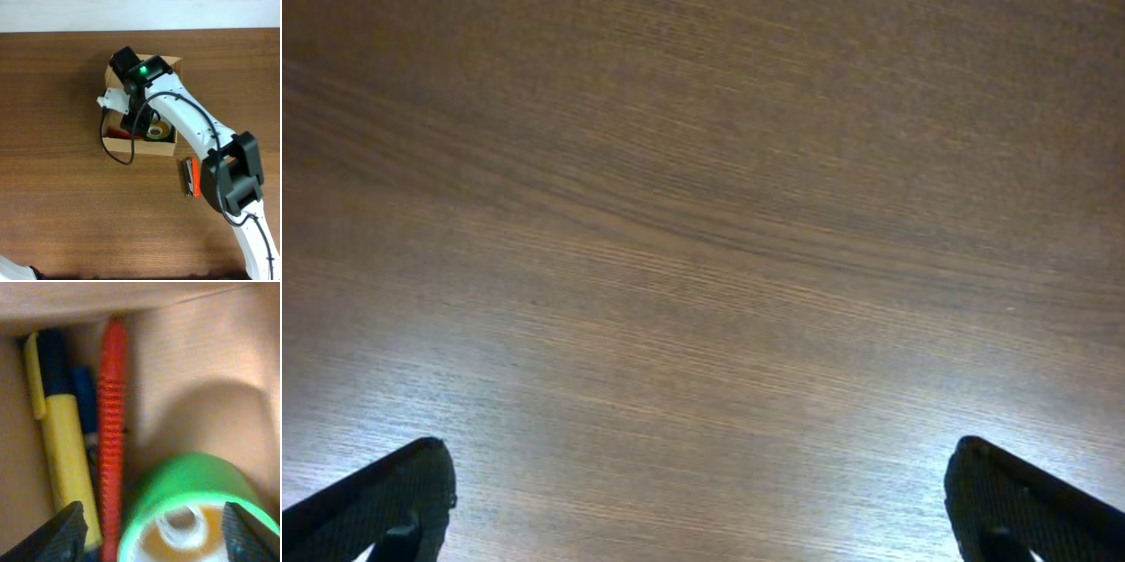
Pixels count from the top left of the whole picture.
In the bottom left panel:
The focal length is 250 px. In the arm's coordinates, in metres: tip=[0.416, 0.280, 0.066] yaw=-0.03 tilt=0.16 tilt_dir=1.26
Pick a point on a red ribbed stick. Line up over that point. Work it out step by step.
Red ribbed stick: pixel (110, 422)
Spot straight below the gripper: (151, 444)
Offset right in the image ≈ -0.021 m
Offset up in the image ≈ 0.023 m
Image right, in the arm's axes = (cos(yaw), sin(yaw)) = (cos(-0.03), sin(-0.03)) = (1.000, -0.030)
Image up, in the arm's axes = (-sin(yaw), cos(yaw)) = (0.030, 1.000)
Move = offset right × image right + offset up × image up = -0.021 × (1.000, -0.030) + 0.023 × (0.030, 1.000) = (-0.020, 0.024) m
New position = tip + move = (0.416, 0.280) + (-0.020, 0.024) = (0.396, 0.304) m
Distance to move = √((-0.020)² + 0.024²) = 0.031 m
Lined up to begin with (within 0.02 m)? 0.031 ≥ 0.02, so no
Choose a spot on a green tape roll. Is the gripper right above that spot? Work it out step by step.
Green tape roll: pixel (193, 488)
Spot straight below the gripper: (151, 444)
Offset right in the image ≈ 0.020 m
Offset up in the image ≈ -0.007 m
Image right, in the arm's axes = (cos(yaw), sin(yaw)) = (cos(-0.03), sin(-0.03)) = (1.000, -0.030)
Image up, in the arm's axes = (-sin(yaw), cos(yaw)) = (0.030, 1.000)
Move = offset right × image right + offset up × image up = 0.020 × (1.000, -0.030) + (-0.007) × (0.030, 1.000) = (0.020, -0.008) m
New position = tip + move = (0.416, 0.280) + (0.020, -0.008) = (0.436, 0.272) m
Distance to move = √(0.020² + (-0.008)²) = 0.022 m
Lined up (within 0.02 m)? 0.022 ≥ 0.02, so no
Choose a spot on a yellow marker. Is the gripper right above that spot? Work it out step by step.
Yellow marker: pixel (69, 461)
Spot straight below the gripper: (151, 444)
Offset right in the image ≈ -0.041 m
Offset up in the image ≈ 0.006 m (measured in the arm's xy plane; from this camera angle, the point appears below the landing spot)
Image right, in the arm's axes = (cos(yaw), sin(yaw)) = (cos(-0.03), sin(-0.03)) = (1.000, -0.030)
Image up, in the arm's axes = (-sin(yaw), cos(yaw)) = (0.030, 1.000)
Move = offset right × image right + offset up × image up = -0.041 × (1.000, -0.030) + 0.006 × (0.030, 1.000) = (-0.041, 0.007) m
New position = tip + move = (0.416, 0.280) + (-0.041, 0.007) = (0.375, 0.287) m
Distance to move = √((-0.041)² + 0.007²) = 0.042 m
Lined up (within 0.02 m)? 0.042 ≥ 0.02, so no
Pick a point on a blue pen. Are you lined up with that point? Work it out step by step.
Blue pen: pixel (84, 399)
Spot straight below the gripper: (151, 444)
Offset right in the image ≈ -0.037 m
Offset up in the image ≈ 0.033 m
Image right, in the arm's axes = (cos(yaw), sin(yaw)) = (cos(-0.03), sin(-0.03)) = (1.000, -0.030)
Image up, in the arm's axes = (-sin(yaw), cos(yaw)) = (0.030, 1.000)
Move = offset right × image right + offset up × image up = -0.037 × (1.000, -0.030) + 0.033 × (0.030, 1.000) = (-0.036, 0.034) m
New position = tip + move = (0.416, 0.280) + (-0.036, 0.034) = (0.380, 0.314) m
Distance to move = √((-0.036)² + 0.034²) = 0.050 m
Lined up (within 0.02 m)? 0.050 ≥ 0.02, so no
